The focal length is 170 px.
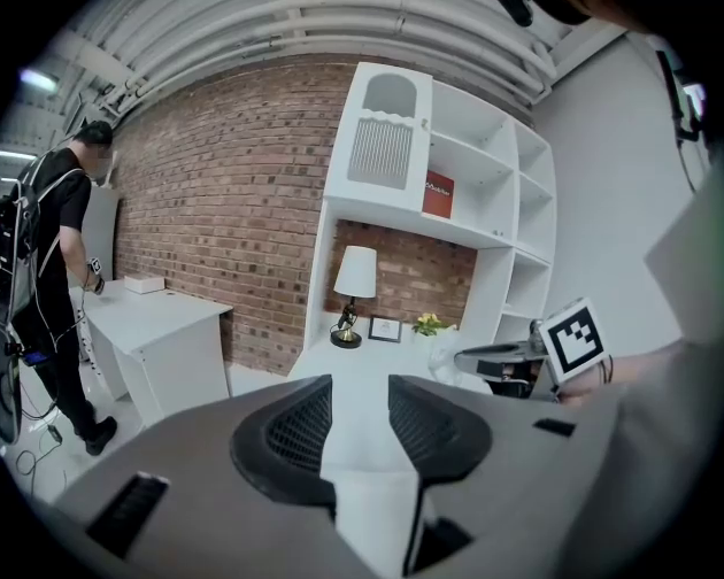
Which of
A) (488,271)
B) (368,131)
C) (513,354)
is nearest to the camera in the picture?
(513,354)

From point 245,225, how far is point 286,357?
0.763m

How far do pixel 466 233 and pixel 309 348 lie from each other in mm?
706

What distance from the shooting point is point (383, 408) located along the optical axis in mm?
371

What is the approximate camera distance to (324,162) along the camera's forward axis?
75.0 cm

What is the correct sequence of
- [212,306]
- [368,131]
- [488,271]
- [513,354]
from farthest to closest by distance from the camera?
[212,306], [488,271], [368,131], [513,354]

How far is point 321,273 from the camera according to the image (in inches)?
24.21

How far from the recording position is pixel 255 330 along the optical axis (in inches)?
34.52

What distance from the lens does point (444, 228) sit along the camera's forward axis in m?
0.576

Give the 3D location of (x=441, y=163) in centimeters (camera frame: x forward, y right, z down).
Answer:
(62.2, 34.9, -54.7)

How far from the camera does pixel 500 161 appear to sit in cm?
48.5

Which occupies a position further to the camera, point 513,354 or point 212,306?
point 212,306

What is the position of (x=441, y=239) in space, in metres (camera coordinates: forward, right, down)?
(0.758, 0.374, -0.234)

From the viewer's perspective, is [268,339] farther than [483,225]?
Yes

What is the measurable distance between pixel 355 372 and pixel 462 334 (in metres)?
0.593

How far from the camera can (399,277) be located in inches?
33.37

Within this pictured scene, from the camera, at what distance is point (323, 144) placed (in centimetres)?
73.2

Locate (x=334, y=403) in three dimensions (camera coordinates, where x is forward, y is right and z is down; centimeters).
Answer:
(36.2, -6.2, 26.9)

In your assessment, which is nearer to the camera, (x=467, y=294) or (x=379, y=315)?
(x=379, y=315)

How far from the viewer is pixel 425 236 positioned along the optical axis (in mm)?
817

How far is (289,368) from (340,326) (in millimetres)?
547

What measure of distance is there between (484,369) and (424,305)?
707 millimetres

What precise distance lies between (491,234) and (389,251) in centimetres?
44.6
